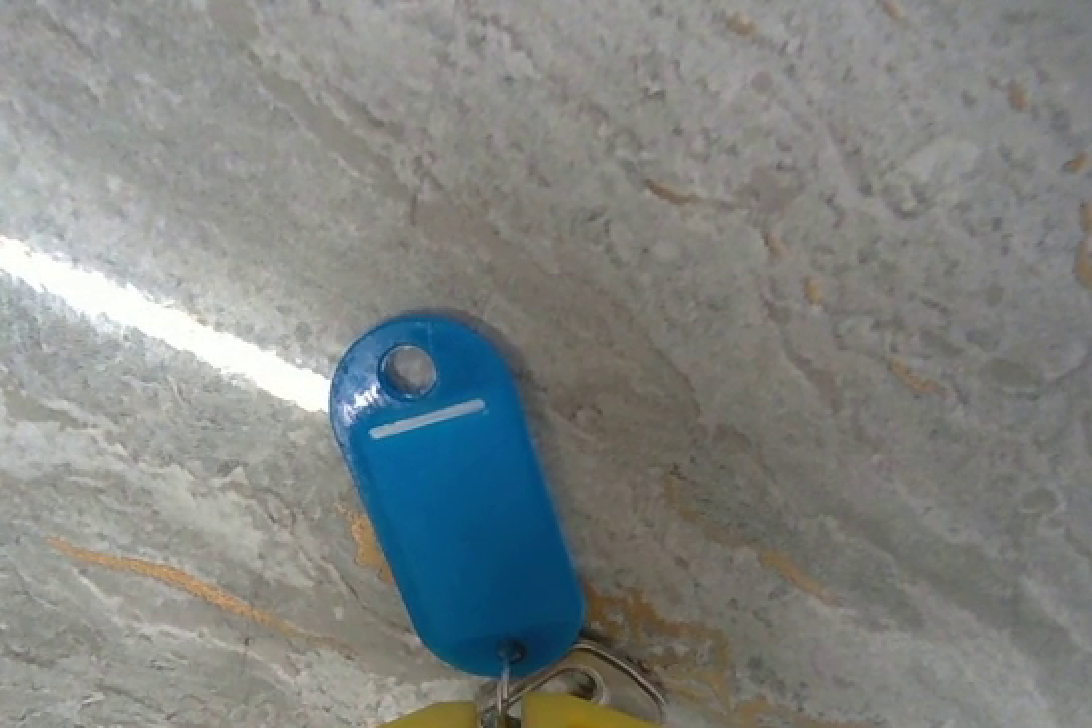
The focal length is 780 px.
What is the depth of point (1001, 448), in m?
0.091
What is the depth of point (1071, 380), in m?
0.087
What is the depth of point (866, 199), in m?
0.081
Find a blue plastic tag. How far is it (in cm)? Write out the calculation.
Pixel: (436, 446)
Endpoints: (376, 530), (539, 464)
Span in pixels = √((539 - 376)² + (530 - 464)²) = 176 px
Real span ≈ 2.1 cm
Distance from the camera = focal length · real span / span in pixels = 780 · 2.1 / 176 = 9.3 cm
